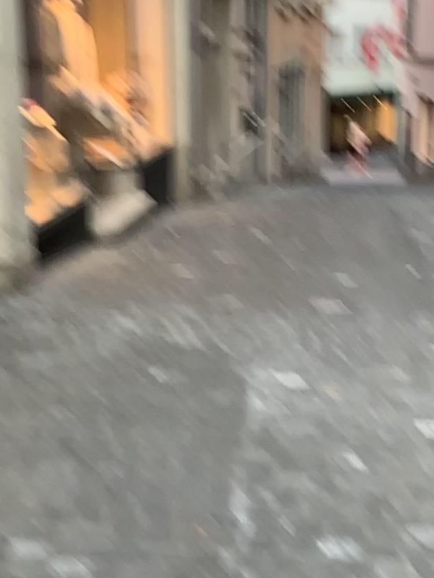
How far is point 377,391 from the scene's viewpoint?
4518 mm

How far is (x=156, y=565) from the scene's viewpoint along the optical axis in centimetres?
295

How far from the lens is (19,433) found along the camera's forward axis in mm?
3909

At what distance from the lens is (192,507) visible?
10.9ft

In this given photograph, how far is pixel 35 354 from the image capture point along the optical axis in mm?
4852
